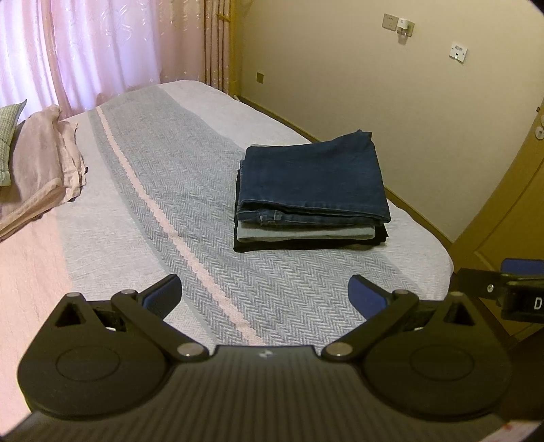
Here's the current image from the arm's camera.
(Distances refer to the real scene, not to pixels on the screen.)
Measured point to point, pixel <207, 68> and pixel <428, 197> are 67.0 inches apart.
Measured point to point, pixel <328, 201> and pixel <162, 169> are 19.1 inches apart.
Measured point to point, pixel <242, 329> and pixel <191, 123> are 29.6 inches apart.
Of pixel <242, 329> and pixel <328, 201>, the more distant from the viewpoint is pixel <328, 201>.
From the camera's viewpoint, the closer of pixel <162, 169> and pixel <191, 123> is pixel <162, 169>.
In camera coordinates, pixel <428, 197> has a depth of 51.7 inches.
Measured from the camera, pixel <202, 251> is 20.4 inches away.
